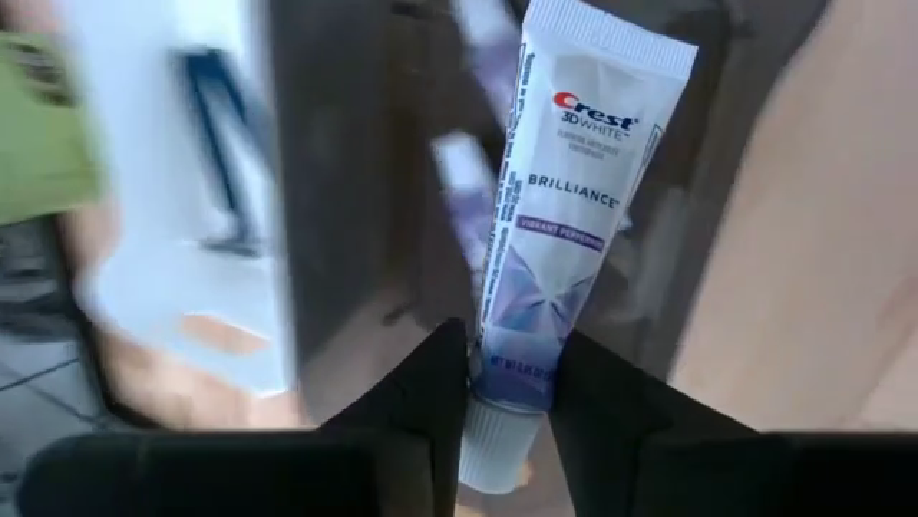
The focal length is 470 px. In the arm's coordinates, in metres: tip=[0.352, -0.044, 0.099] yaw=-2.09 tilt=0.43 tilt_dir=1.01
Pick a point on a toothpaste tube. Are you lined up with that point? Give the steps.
Toothpaste tube: pixel (604, 72)
Going straight down, the gripper lands at: (505, 344)
Offset right in the picture ≈ 0.018 m
Offset up in the picture ≈ 0.059 m
Picture right, in the arm's axes = (cos(yaw), sin(yaw)) = (cos(-2.09), sin(-2.09)) = (-0.496, -0.868)
Picture up, in the arm's axes = (-sin(yaw), cos(yaw)) = (0.868, -0.496)
Move = offset right * picture right + offset up * picture up = 0.018 * (-0.496, -0.868) + 0.059 * (0.868, -0.496) = (0.042, -0.045) m
Target = tip + move = (0.352, -0.044) + (0.042, -0.045) = (0.394, -0.089) m
Length of the move = sqrt(0.042^2 + (-0.045)^2) = 0.062 m
Lined up (within 0.02 m)? 0.062 >= 0.02, so no
